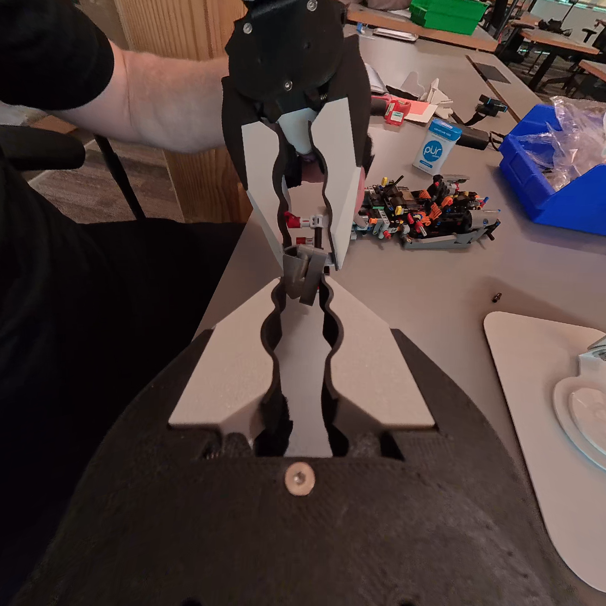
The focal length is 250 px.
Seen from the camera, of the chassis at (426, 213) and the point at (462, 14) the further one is the point at (462, 14).
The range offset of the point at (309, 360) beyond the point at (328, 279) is 12cm.
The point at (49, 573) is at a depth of 4cm.
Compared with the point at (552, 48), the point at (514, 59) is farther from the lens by 46cm.
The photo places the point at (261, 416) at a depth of 7cm.
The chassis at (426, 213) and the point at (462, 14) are 158cm apart.
